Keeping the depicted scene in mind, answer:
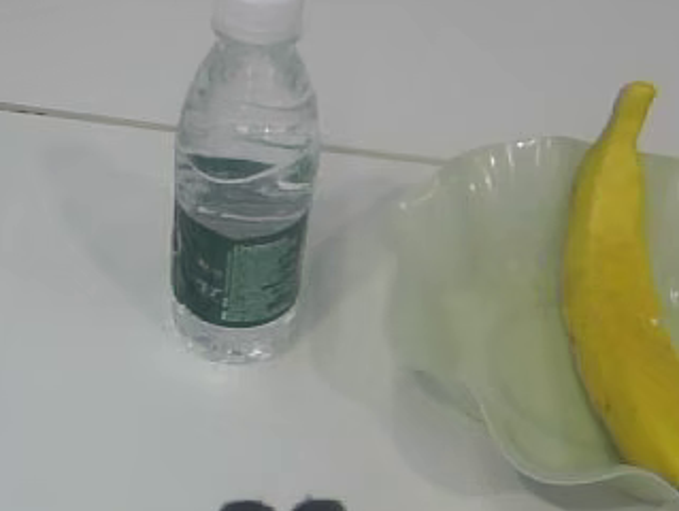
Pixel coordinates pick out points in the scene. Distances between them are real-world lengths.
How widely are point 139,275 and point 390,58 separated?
0.256 metres

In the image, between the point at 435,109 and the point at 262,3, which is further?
the point at 435,109

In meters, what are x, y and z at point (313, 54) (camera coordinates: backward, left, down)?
(-0.670, 0.017, -0.127)

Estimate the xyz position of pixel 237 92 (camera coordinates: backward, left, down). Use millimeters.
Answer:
(-384, 38, -60)

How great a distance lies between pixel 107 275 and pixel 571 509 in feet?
0.776

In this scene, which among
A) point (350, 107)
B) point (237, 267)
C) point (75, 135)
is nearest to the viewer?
point (237, 267)

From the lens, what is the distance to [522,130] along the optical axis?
0.638 metres

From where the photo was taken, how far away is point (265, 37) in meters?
0.368

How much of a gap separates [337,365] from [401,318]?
0.173 ft

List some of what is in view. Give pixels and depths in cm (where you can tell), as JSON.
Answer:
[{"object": "water bottle", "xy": [247, 188]}, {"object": "plate", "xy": [473, 294], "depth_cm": 51.3}]

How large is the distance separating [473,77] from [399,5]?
3.59 inches

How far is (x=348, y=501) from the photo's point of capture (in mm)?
424

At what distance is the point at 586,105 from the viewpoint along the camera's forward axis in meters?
0.667

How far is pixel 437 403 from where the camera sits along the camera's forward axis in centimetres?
46.9

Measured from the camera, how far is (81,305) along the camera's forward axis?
1.586 feet

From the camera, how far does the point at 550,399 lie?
1.565 ft

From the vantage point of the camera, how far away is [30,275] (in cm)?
49.3

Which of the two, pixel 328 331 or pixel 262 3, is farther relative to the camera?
pixel 328 331
